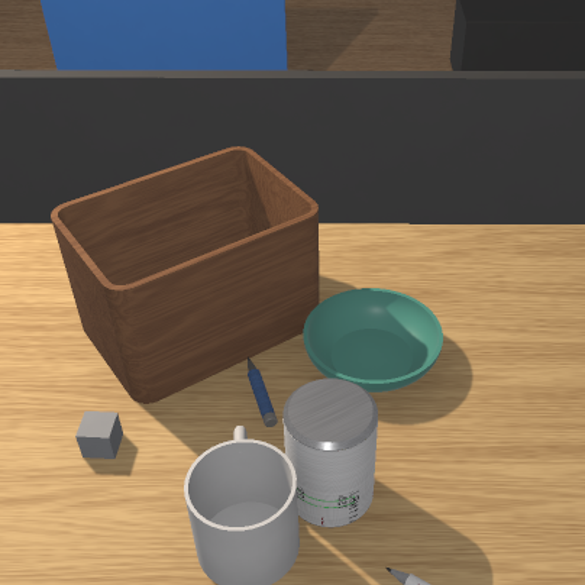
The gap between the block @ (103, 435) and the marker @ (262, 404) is 12.6 centimetres.
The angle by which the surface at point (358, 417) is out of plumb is 90 degrees.
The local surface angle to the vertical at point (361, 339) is 90 degrees.
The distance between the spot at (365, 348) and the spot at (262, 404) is 13.2 centimetres.
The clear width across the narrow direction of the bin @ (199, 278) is 14.1 centimetres.
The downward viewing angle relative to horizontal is 40 degrees.
